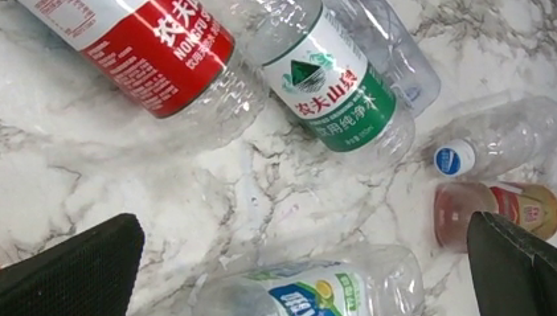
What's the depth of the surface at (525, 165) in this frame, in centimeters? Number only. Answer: 66
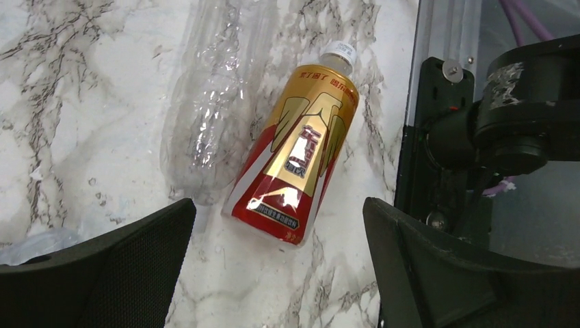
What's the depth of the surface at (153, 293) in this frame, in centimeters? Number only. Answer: 11
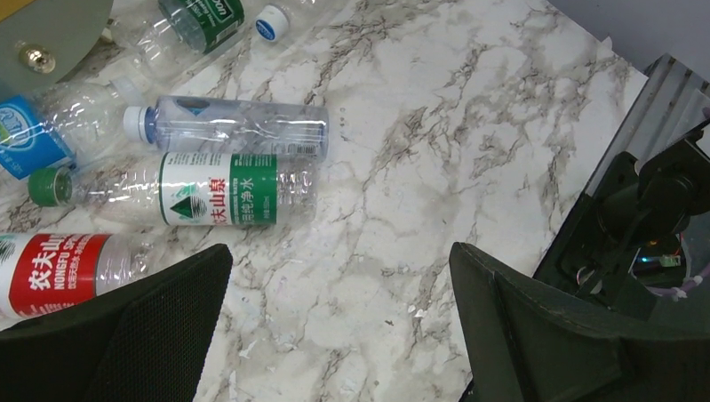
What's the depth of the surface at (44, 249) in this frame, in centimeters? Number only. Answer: 27
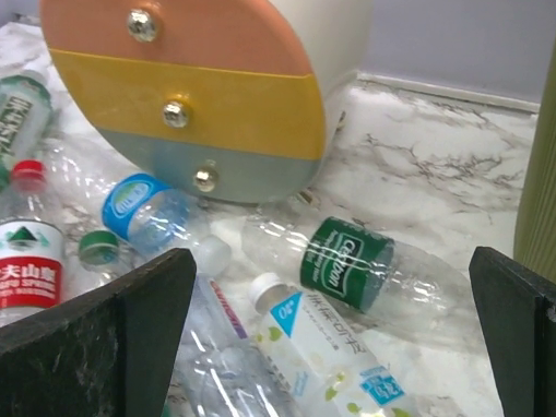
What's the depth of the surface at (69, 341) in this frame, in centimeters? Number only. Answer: 9
